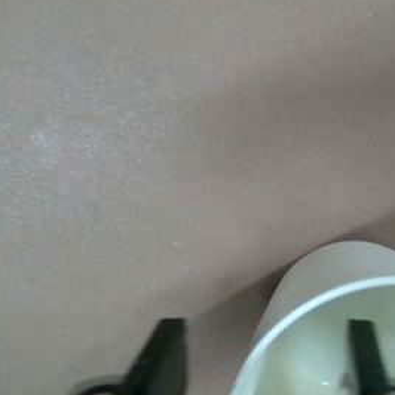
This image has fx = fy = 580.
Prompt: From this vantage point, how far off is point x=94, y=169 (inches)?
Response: 8.1 in

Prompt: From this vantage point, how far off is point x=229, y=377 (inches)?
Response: 8.3 in

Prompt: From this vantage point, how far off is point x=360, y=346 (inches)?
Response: 5.5 in

